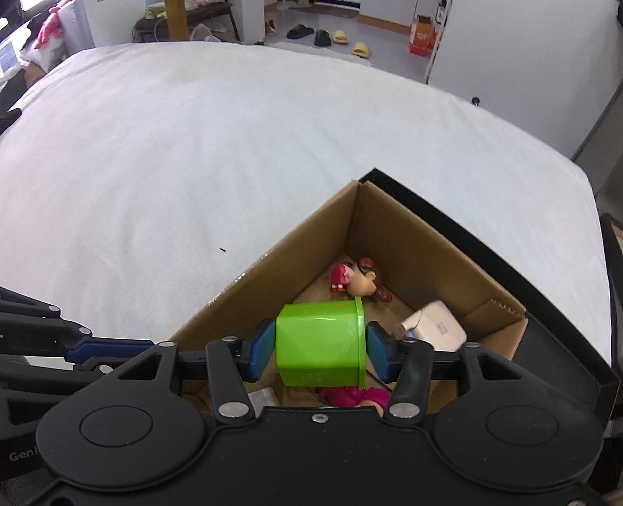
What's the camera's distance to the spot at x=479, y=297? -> 17.9 cm
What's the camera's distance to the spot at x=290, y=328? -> 13.6 cm
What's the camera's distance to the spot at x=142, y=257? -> 26.3 cm
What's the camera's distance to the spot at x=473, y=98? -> 119.8 cm
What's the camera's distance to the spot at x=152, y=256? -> 26.5 cm
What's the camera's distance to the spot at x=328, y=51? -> 146.5 cm
